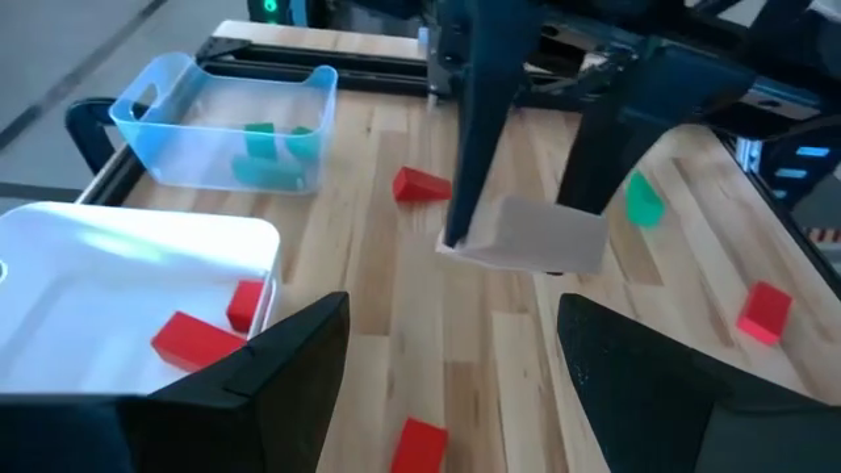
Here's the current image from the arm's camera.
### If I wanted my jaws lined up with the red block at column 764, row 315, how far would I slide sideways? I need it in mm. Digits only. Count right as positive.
301

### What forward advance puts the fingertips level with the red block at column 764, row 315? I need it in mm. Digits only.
244

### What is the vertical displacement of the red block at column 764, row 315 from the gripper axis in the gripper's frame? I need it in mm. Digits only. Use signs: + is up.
-141

